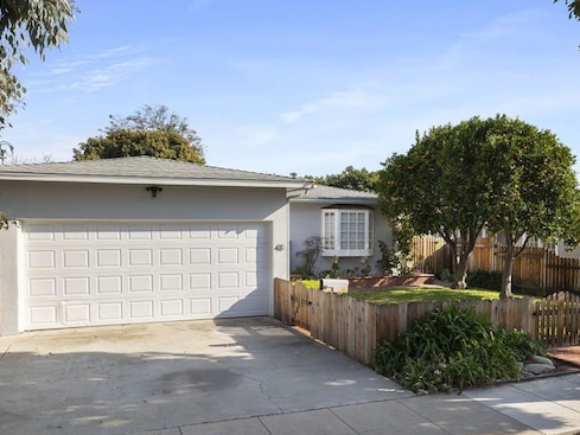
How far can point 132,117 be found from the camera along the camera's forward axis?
140 ft

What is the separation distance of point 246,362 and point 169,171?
210 inches

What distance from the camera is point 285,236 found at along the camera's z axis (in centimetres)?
1194

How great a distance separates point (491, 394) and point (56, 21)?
6591 millimetres

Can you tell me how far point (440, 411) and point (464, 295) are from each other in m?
10.1

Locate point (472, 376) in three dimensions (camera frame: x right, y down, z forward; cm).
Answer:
(242, 211, 635)

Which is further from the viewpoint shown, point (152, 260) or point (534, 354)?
point (152, 260)

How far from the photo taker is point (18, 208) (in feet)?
33.3

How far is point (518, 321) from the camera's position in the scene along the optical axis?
799cm

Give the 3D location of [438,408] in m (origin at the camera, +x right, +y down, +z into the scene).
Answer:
(1.74, 2.25, 5.66)

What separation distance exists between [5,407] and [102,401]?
107cm

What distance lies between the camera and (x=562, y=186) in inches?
504

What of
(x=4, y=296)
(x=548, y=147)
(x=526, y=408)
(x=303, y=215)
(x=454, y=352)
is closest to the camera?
(x=526, y=408)

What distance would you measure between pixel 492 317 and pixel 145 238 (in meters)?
7.41

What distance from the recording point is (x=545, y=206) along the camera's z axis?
1296 centimetres

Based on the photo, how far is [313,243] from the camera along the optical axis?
17380mm

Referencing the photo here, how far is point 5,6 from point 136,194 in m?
6.14

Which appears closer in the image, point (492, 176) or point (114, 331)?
point (114, 331)

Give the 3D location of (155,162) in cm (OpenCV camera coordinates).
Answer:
(-346, -141, 1291)

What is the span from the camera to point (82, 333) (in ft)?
32.9

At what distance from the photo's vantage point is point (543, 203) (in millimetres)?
12917

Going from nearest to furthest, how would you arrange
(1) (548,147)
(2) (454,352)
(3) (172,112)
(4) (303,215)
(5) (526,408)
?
(5) (526,408)
(2) (454,352)
(1) (548,147)
(4) (303,215)
(3) (172,112)

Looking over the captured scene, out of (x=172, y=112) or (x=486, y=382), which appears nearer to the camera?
(x=486, y=382)
